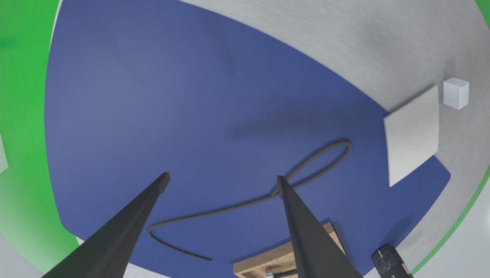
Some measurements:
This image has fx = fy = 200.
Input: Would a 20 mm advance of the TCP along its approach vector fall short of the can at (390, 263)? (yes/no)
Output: yes
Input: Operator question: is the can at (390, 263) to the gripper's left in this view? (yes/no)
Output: no
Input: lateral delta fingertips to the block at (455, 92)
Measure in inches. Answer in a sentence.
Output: For the fingers to line up with the block at (455, 92), the hand should shift 11.0 in right.
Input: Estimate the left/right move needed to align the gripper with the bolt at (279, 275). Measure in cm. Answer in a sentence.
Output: The left-right offset of the bolt at (279, 275) with respect to the end effector is 6.6 cm right.
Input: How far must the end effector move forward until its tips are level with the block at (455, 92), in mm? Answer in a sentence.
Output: To be level with the block at (455, 92), the gripper must still advance 54 mm.
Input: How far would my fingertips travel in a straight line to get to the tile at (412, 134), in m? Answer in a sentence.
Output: The tile at (412, 134) lies roughly 0.227 m from the fingertips.
